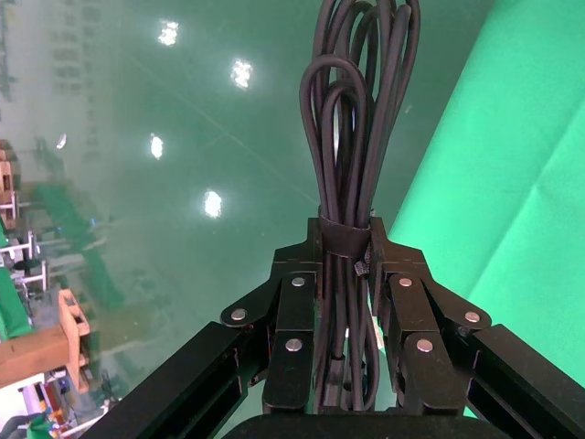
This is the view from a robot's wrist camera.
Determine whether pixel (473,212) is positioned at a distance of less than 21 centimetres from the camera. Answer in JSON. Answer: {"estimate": false}
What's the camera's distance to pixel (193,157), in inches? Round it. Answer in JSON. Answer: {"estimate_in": 30}
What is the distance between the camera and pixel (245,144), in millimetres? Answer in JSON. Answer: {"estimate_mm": 642}
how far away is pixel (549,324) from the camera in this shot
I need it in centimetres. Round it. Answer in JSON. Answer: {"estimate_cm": 35}
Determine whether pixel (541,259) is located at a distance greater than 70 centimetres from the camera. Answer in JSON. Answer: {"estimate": false}
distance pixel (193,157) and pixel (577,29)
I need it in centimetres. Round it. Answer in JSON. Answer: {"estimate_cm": 62}
